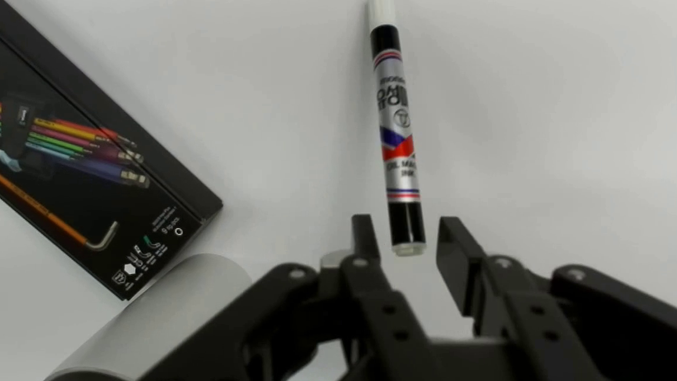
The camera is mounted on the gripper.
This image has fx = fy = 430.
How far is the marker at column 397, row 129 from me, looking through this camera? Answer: 20.1 centimetres.
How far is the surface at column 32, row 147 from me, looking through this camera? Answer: 26.7 centimetres.
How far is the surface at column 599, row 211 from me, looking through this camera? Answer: 26.9 centimetres.
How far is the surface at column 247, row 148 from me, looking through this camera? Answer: 28.4 centimetres.
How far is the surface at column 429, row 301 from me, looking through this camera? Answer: 30.5 centimetres.
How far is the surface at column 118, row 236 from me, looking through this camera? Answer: 28.1 centimetres.
